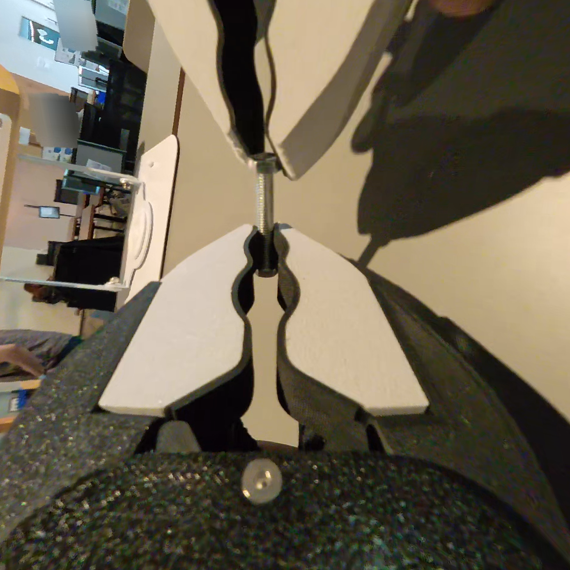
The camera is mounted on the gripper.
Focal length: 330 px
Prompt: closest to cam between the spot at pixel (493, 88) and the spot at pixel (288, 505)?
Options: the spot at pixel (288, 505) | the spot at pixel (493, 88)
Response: the spot at pixel (288, 505)

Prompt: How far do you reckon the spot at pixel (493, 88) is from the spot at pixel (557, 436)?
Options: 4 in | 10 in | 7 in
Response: 4 in

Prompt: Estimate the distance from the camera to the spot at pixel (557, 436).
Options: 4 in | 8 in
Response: 4 in

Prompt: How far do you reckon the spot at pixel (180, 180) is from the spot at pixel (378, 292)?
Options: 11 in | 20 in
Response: 11 in

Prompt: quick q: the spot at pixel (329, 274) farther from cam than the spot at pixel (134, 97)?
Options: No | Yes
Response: No

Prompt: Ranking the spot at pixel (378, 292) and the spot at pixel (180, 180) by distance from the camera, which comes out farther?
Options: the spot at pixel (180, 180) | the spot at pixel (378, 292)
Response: the spot at pixel (180, 180)

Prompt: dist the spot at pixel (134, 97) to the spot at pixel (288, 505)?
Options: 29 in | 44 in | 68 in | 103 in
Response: 103 in

